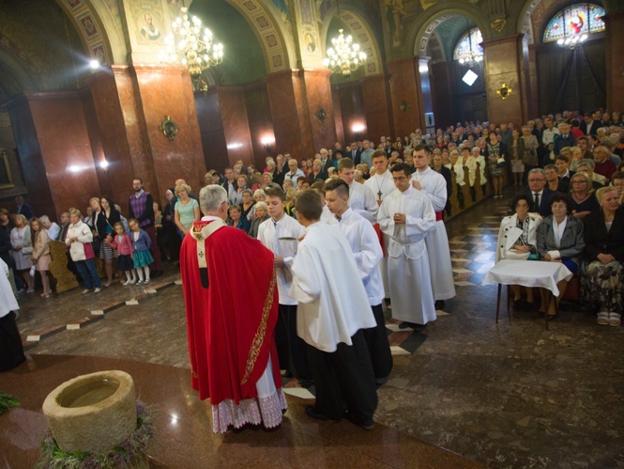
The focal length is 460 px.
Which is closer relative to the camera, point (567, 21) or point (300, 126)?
point (300, 126)

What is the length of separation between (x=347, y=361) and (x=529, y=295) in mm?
2982

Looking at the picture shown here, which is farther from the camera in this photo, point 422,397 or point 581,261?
point 581,261

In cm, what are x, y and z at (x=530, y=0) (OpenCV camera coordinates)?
(767, -820, 1650)

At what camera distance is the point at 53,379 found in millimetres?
5225

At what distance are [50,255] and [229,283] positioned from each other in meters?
7.33

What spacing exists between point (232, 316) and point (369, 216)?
275 cm

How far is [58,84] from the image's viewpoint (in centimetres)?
1256

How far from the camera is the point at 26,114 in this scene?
40.0 feet

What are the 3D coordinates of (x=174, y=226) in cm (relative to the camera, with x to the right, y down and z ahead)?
(-300, -18, 1004)

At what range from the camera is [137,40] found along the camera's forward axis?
34.1ft

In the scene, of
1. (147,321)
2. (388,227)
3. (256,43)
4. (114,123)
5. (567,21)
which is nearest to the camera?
(388,227)

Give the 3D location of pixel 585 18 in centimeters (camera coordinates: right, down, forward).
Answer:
(1227, -971, 2120)

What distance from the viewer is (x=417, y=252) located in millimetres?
5020

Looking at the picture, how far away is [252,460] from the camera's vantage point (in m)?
3.29

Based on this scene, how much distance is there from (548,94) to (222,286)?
77.3 feet

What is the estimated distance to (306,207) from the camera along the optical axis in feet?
10.6

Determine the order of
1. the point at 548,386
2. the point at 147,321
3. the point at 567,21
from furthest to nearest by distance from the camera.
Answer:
the point at 567,21 > the point at 147,321 > the point at 548,386

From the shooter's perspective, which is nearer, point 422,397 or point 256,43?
point 422,397

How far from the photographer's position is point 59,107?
40.6 ft

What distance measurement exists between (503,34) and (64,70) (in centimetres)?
1490

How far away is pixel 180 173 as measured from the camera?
11.3m

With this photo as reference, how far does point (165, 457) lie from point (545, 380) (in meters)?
3.13
